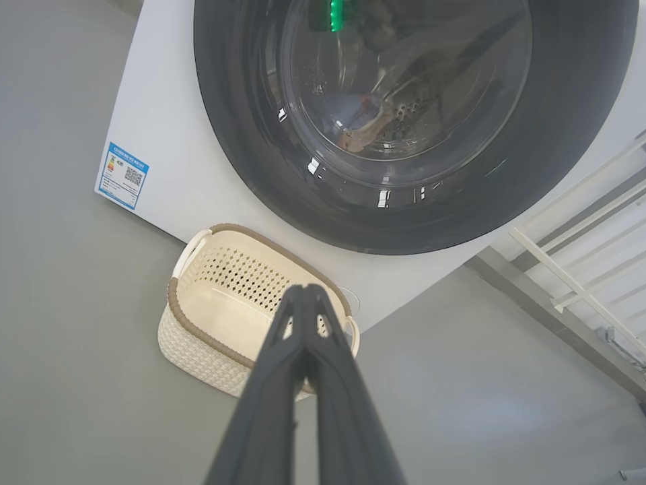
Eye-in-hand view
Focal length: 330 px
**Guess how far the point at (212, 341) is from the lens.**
Approximately 39.2 centimetres

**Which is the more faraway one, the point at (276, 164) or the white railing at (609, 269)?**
The white railing at (609, 269)

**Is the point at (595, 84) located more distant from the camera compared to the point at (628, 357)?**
No

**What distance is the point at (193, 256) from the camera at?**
Approximately 46.7 centimetres

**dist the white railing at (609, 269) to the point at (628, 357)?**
Approximately 57.1 centimetres

